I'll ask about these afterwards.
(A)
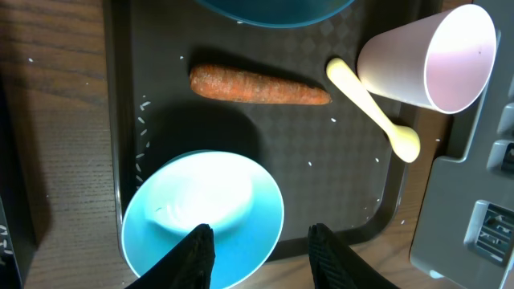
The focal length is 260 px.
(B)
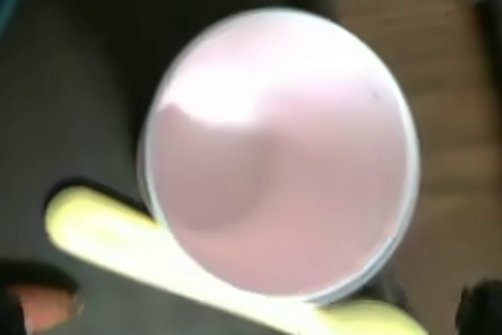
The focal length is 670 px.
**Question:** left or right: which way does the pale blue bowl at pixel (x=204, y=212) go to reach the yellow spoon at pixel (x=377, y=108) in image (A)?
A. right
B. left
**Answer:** A

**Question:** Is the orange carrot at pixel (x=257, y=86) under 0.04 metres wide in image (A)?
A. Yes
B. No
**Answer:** A

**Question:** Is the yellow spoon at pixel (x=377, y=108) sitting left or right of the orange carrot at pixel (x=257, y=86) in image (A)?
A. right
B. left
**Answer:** A

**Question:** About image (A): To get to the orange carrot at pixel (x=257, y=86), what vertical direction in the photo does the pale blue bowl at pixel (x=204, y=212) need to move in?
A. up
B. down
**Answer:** A

